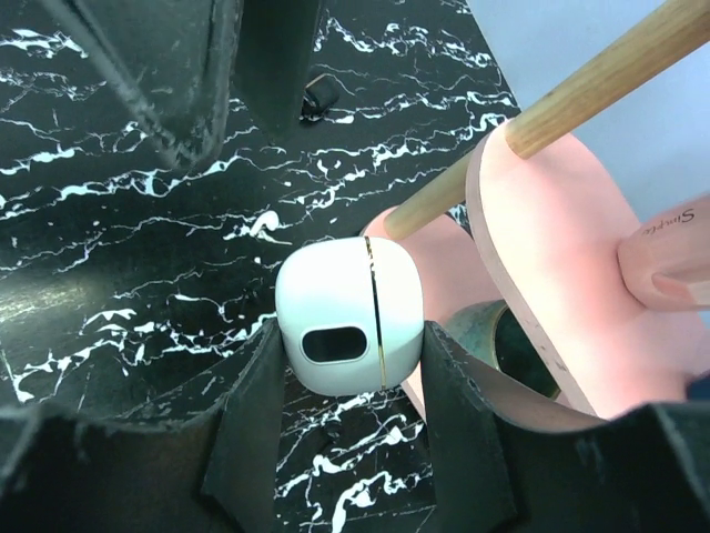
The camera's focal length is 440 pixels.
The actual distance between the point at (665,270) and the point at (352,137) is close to 33.9 cm.
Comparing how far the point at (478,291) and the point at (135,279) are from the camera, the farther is the point at (478,291).
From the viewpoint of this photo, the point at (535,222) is 29.9 cm away.
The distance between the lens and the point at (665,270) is 29.3 cm.
